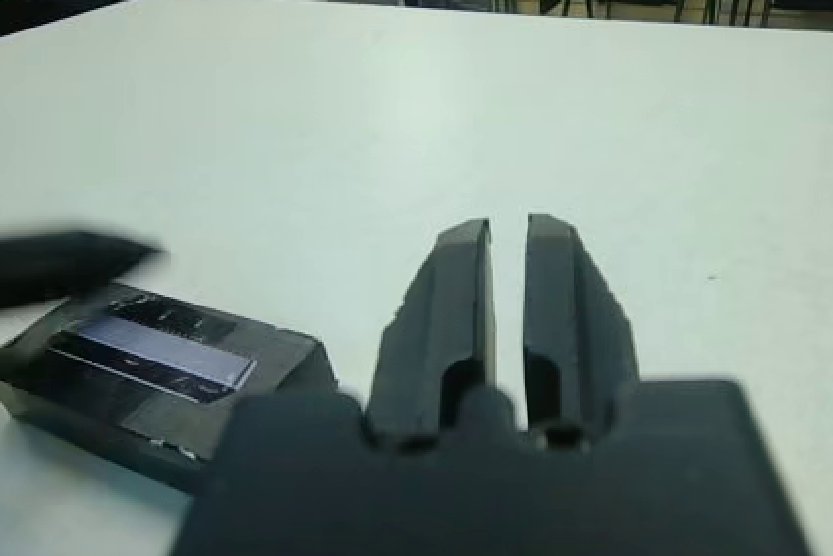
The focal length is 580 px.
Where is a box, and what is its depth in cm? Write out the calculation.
Pixel: (134, 374)
Opposite edges: (130, 468), (176, 301)
Apparent size = √((176 - 130)² + (468 - 301)²) = 173 px
True size ≈ 6.2 cm
Distance from the camera = focal length · true size / apparent size = 580 · 6.2 / 173 = 20.8 cm
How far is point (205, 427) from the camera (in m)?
0.180
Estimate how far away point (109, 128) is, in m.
0.443
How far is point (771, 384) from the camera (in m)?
0.213
